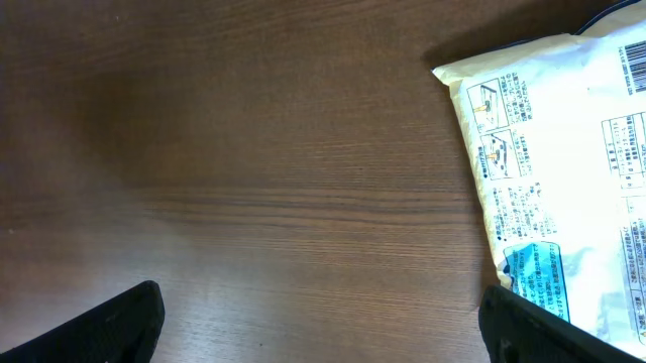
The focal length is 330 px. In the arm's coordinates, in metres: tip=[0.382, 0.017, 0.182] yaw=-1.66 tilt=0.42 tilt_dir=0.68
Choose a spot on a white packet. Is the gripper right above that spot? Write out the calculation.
White packet: pixel (548, 94)
Going straight down, the gripper lands at: (389, 194)
Gap right in the image ≈ 0.099 m
Gap up in the image ≈ 0.074 m
Image right, in the arm's axes = (cos(yaw), sin(yaw)) = (cos(-1.66), sin(-1.66)) = (-0.089, -0.996)
Image up, in the arm's axes = (-sin(yaw), cos(yaw)) = (0.996, -0.089)
Move = gap right * image right + gap up * image up = 0.099 * (-0.089, -0.996) + 0.074 * (0.996, -0.089) = (0.065, -0.105) m
Target = tip + move = (0.382, 0.017) + (0.065, -0.105) = (0.447, -0.088) m
Length of the move = sqrt(0.065^2 + (-0.105)^2) = 0.123 m
Lined up (within 0.02 m)? 0.123 >= 0.02, so no
